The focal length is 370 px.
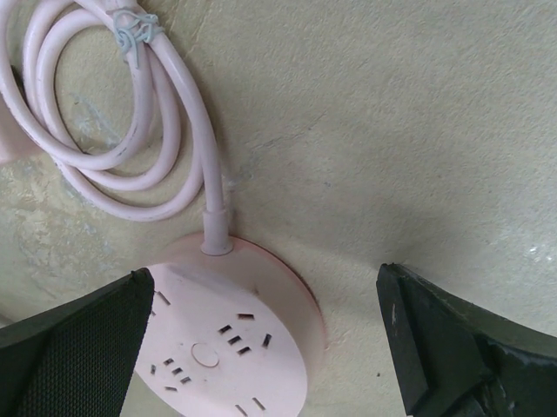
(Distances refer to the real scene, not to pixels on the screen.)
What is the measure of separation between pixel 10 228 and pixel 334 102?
0.21 m

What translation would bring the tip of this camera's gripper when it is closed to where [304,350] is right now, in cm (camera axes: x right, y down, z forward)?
(1.4, 3.4, 0.7)

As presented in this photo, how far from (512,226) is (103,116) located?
18.0 centimetres

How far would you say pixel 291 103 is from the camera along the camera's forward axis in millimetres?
144

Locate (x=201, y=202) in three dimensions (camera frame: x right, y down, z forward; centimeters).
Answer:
(-3.6, -0.3, 17.6)

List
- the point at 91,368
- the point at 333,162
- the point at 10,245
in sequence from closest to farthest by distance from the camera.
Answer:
the point at 91,368
the point at 333,162
the point at 10,245

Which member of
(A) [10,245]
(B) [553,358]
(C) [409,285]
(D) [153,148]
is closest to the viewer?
(B) [553,358]

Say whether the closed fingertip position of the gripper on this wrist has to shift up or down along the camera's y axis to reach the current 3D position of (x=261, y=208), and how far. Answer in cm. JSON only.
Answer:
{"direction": "up", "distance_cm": 2.6}

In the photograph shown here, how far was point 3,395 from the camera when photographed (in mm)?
71

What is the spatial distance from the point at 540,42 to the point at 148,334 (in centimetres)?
19.4

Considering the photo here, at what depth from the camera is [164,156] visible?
16.9cm

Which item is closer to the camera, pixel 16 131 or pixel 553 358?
pixel 553 358

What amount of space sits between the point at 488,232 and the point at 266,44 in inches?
4.25

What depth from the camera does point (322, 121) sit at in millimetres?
142

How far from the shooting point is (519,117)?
0.12 m

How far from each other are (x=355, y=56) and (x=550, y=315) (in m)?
0.12

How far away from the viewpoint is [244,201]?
0.548 ft

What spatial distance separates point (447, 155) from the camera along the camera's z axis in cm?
13.1

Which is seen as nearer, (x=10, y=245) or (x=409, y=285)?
(x=409, y=285)

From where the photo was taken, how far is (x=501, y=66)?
0.380ft

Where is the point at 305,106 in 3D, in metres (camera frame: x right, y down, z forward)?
(0.011, -0.039, 0.142)

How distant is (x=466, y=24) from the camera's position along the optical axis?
0.12 meters

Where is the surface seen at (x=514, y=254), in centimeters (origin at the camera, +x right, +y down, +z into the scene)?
(8.8, 1.7, 13.5)

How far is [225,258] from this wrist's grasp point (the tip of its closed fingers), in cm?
2.3

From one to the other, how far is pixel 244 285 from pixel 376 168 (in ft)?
0.23

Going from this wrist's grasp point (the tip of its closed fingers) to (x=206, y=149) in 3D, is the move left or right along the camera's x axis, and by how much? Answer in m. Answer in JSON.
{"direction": "left", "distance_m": 0.027}

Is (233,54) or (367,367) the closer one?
(233,54)
